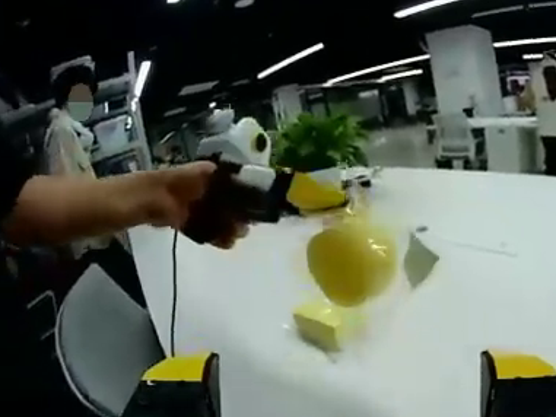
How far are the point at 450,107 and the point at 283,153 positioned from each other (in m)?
4.80

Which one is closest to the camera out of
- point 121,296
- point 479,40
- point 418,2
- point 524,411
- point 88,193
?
point 524,411

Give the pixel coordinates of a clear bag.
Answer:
(383, 248)

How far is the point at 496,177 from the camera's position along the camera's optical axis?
2.848 ft

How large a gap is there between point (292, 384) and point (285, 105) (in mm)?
5233

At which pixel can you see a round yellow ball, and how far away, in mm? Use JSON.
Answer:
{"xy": [349, 261], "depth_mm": 221}

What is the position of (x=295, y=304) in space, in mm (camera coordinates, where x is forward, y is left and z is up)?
(514, -26, -164)

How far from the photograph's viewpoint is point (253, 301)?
1.847 ft

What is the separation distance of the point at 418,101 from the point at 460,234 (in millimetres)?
5143

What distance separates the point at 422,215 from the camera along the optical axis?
0.73 metres

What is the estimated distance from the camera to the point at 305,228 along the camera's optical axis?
87.2 centimetres

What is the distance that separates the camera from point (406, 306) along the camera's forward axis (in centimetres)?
41.5

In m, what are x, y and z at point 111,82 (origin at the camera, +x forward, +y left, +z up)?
(2.118, 1.416, 1.010)

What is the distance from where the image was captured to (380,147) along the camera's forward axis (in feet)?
15.85

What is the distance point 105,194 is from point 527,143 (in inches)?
133.95

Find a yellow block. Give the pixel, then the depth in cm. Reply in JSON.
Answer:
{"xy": [329, 322], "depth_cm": 37.6}

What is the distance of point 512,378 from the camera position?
64mm

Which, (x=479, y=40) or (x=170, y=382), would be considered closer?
(x=170, y=382)

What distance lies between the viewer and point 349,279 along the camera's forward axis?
219 mm

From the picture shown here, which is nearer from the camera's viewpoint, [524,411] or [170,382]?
[524,411]

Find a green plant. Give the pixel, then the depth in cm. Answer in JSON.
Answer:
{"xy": [324, 142], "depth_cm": 93.9}
